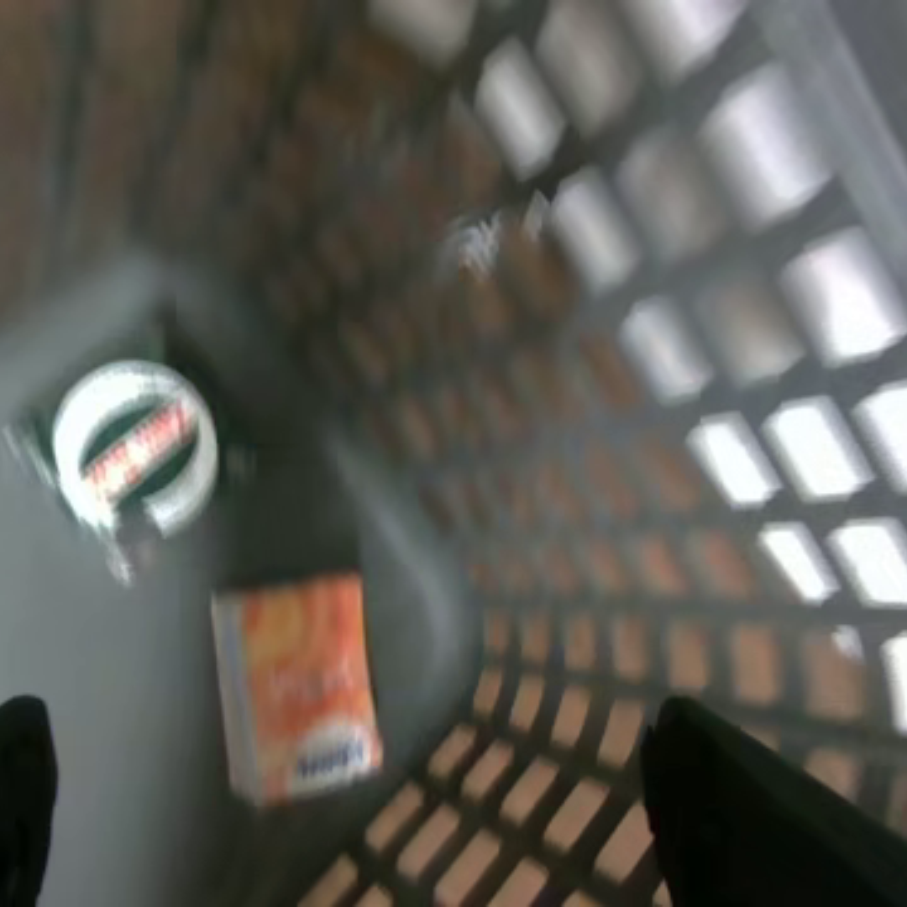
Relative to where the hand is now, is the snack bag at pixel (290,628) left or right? left
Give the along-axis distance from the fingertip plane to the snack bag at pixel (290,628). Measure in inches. about 6.8 inches
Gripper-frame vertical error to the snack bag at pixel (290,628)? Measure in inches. down: 4.7 inches
